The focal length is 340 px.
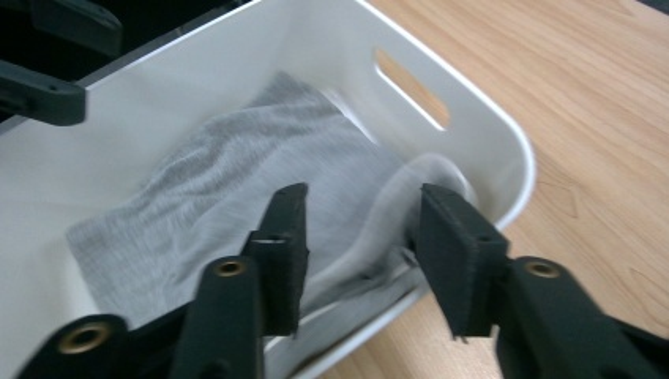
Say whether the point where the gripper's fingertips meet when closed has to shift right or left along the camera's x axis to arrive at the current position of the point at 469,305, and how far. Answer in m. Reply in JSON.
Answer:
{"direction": "right", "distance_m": 0.020}

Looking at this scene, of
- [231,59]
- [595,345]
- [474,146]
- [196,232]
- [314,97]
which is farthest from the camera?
[314,97]

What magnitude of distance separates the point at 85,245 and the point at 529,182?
248mm

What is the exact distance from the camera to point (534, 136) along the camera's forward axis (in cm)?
24.3

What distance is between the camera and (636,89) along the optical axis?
24.7 cm

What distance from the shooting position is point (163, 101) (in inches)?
9.00

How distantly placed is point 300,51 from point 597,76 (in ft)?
0.738

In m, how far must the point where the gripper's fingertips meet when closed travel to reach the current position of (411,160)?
0.131

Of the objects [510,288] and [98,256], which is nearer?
[510,288]

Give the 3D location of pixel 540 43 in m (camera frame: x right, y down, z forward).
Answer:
(0.172, -0.121, 0.283)

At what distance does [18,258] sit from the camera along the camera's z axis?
22.0cm

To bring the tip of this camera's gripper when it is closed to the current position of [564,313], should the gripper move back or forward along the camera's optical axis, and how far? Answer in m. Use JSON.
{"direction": "back", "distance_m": 0.057}

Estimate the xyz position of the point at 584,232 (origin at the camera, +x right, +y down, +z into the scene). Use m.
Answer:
(0.153, 0.027, 0.207)

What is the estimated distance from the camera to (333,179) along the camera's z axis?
0.217m

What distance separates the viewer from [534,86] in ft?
0.866

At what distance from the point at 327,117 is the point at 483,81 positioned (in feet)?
0.430

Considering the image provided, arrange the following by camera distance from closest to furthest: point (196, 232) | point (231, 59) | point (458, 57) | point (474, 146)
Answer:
point (474, 146), point (196, 232), point (231, 59), point (458, 57)

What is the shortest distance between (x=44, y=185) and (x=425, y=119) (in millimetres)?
243

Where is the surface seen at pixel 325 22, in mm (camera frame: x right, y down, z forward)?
(-5, -113, 233)

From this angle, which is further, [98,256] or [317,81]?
[317,81]

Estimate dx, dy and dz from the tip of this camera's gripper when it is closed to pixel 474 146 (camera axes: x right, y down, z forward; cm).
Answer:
(6.1, -2.8, 5.6)

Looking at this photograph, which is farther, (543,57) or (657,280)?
(543,57)

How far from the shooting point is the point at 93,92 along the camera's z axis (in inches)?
8.00

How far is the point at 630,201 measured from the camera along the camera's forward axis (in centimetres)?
21.1

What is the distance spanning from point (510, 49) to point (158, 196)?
296 mm

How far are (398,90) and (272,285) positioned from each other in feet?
0.561

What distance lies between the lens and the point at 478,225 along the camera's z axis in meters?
0.076
